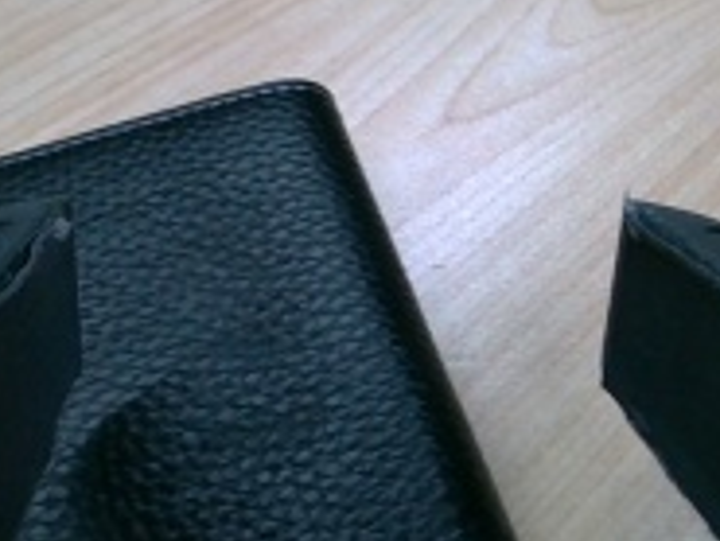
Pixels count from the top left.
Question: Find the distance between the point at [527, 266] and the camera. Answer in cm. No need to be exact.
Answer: 15

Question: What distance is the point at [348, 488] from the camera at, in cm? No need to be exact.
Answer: 11

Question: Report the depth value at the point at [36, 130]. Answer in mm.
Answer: 160

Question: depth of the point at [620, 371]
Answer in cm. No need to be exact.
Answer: 10

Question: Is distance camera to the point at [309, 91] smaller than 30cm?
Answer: Yes

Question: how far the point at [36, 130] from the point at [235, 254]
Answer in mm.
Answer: 59

